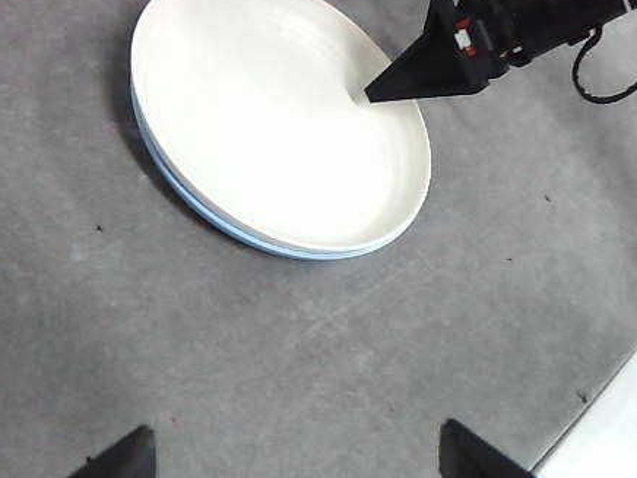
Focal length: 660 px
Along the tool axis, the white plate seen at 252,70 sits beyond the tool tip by 36.8 centimetres.
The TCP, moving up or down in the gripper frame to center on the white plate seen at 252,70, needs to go 4.8 centimetres up.
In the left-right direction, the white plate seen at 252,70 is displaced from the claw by 3.4 centimetres left.
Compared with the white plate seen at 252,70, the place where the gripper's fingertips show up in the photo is lower.
